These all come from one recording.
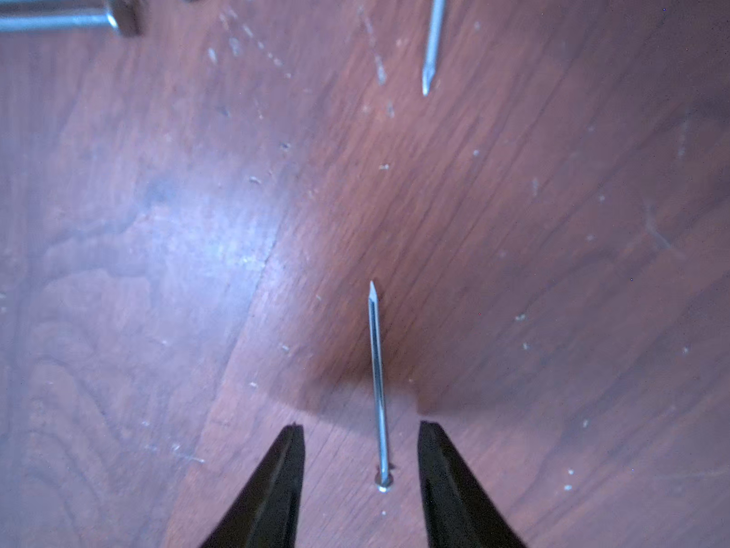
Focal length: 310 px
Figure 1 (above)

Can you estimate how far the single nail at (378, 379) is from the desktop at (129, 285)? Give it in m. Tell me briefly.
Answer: approx 0.079 m
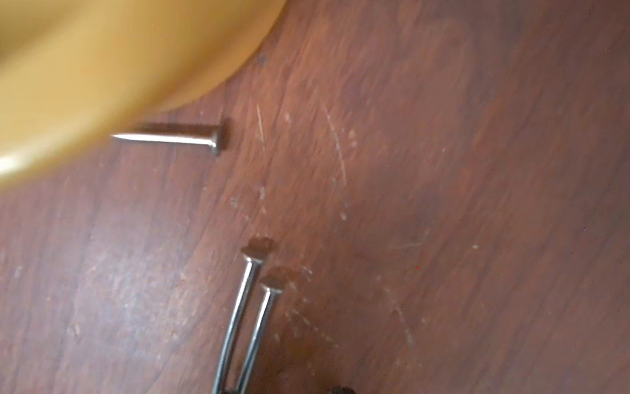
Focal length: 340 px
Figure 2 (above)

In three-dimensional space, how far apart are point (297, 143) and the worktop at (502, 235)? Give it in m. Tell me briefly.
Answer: Around 0.060 m, point to point.
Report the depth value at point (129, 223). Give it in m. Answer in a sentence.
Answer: Point (129, 223) sits about 0.086 m away.
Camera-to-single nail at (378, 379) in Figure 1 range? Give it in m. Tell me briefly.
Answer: Depth: 0.099 m.
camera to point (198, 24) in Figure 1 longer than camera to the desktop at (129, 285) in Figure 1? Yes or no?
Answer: No
